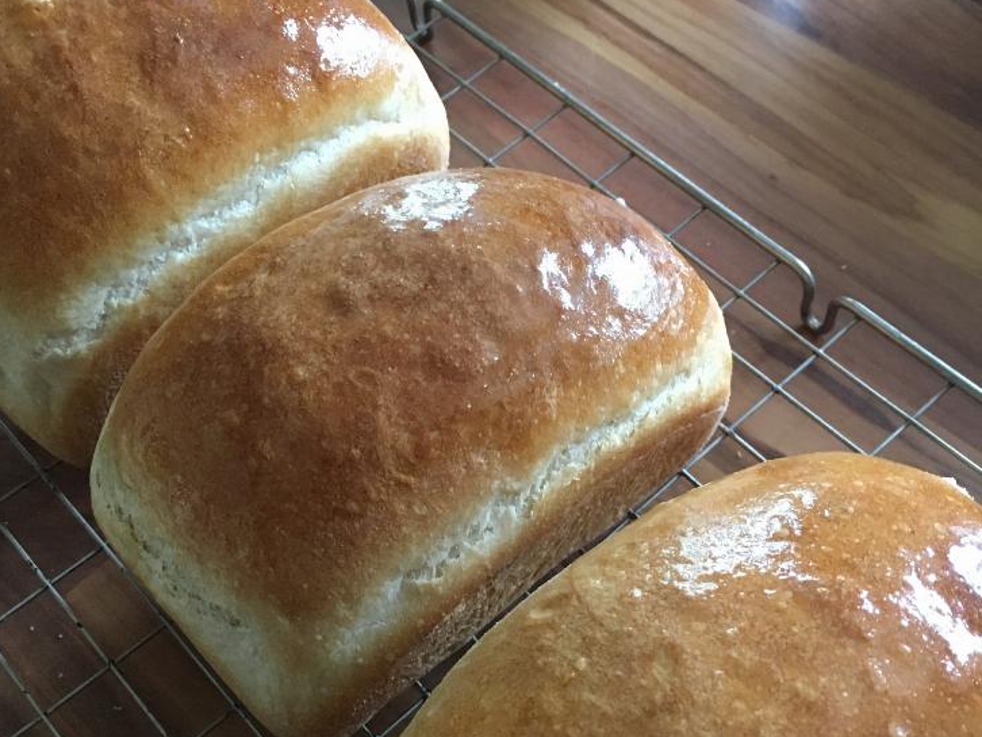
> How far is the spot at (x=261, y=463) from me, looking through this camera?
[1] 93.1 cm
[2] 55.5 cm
[2]
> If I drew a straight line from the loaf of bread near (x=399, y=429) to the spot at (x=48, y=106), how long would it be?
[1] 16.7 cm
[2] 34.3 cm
[1]
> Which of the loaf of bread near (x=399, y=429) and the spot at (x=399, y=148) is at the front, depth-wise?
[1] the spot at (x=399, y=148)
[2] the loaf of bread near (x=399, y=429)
[2]
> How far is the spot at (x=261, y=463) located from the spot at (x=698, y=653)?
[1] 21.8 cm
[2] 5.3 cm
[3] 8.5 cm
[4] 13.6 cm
[4]
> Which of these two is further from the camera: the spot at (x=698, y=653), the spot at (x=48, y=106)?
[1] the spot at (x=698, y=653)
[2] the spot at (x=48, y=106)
[2]
